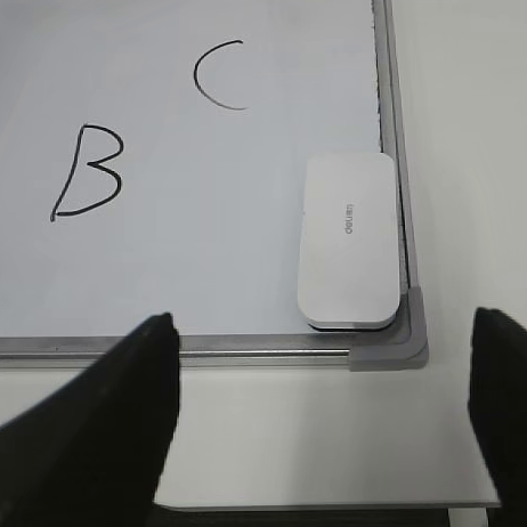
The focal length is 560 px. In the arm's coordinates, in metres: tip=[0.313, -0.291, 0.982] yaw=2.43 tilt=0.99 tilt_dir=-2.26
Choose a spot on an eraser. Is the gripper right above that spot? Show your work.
Eraser: at (350, 240)
Going straight down, the gripper lands at: (329, 489)
Offset right in the image ≈ 0.016 m
Offset up in the image ≈ 0.136 m
Image right, in the arm's axes = (cos(yaw), sin(yaw)) = (cos(2.43), sin(2.43)) = (-0.757, 0.653)
Image up, in the arm's axes = (-sin(yaw), cos(yaw)) = (-0.653, -0.757)
Move = offset right × image right + offset up × image up = 0.016 × (-0.757, 0.653) + 0.136 × (-0.653, -0.757) = (-0.101, -0.093) m
New position = tip + move = (0.313, -0.291) + (-0.101, -0.093) = (0.212, -0.384) m
Length of the move = √((-0.101)² + (-0.093)²) = 0.137 m
Lined up (within 0.02 m)? 0.137 ≥ 0.02, so no
